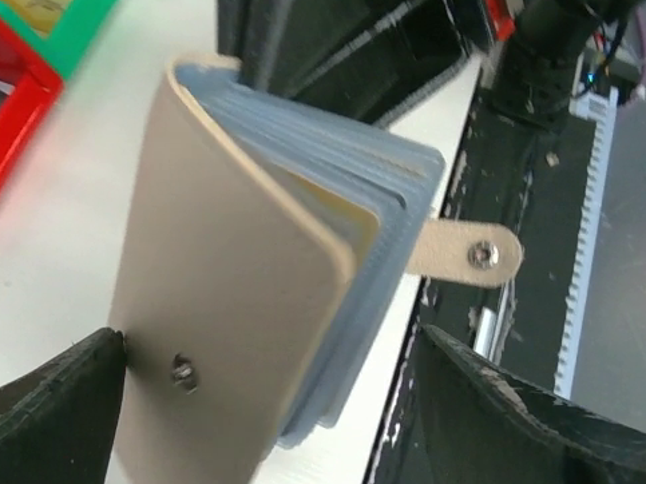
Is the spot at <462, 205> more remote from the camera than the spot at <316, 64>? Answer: Yes.
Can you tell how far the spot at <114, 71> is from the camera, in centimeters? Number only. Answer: 47.5
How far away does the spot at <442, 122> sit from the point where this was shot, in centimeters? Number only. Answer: 52.4
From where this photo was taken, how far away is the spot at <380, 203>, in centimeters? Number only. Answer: 11.9
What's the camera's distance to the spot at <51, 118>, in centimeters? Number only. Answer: 44.7
